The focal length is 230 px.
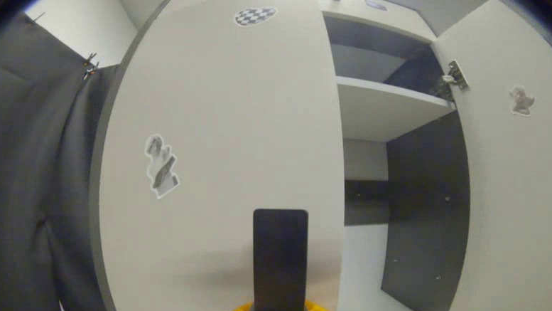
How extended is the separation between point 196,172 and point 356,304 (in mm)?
514

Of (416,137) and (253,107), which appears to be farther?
(416,137)

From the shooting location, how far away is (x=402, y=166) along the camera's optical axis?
459mm

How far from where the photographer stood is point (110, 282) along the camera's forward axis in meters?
0.169

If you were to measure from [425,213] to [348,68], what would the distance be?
400 millimetres

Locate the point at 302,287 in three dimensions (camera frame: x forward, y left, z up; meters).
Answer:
(0.098, -0.014, -0.077)

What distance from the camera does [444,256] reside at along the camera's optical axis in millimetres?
272

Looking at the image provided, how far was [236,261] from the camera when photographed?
0.150m

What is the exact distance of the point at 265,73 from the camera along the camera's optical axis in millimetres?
183

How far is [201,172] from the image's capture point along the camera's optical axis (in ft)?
0.556

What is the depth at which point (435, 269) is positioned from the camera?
11.21 inches

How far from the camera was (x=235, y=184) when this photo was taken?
0.533ft

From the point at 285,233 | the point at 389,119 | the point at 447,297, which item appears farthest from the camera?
the point at 389,119

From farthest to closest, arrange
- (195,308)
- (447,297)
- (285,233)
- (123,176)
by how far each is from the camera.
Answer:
(447,297) → (123,176) → (195,308) → (285,233)

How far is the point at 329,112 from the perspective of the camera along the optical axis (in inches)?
6.63

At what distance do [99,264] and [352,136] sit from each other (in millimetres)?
546

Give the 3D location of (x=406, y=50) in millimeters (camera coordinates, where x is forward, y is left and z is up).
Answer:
(365, -262, 259)

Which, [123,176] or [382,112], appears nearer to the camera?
[123,176]

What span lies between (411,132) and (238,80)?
405mm

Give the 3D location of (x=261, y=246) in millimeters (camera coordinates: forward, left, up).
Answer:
(105, 7, -51)

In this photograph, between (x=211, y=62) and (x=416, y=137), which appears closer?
(x=211, y=62)

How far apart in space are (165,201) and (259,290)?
0.386ft

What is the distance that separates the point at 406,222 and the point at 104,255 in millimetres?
539
